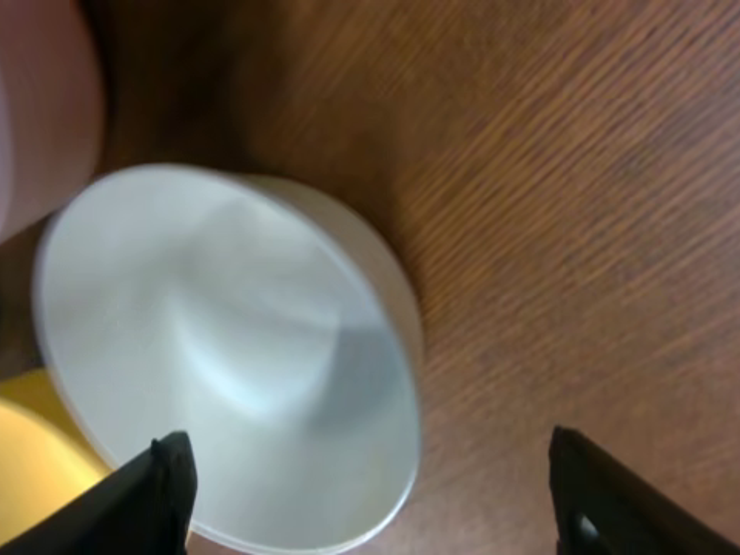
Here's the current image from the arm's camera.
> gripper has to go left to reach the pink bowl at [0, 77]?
yes
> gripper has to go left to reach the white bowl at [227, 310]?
yes
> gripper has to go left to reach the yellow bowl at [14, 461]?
yes
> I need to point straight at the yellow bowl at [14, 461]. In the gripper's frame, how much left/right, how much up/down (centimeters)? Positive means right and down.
(-16.8, 11.0)
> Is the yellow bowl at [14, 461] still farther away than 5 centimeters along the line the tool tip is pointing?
yes
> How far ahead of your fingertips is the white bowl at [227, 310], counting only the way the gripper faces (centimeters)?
8.3
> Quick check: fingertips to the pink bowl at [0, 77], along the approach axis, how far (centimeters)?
6.2
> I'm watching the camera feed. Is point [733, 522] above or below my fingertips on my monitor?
below
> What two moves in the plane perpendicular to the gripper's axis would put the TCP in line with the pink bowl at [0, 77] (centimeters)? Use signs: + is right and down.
(-9.1, -6.5)
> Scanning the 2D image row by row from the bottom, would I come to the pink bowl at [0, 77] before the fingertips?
no
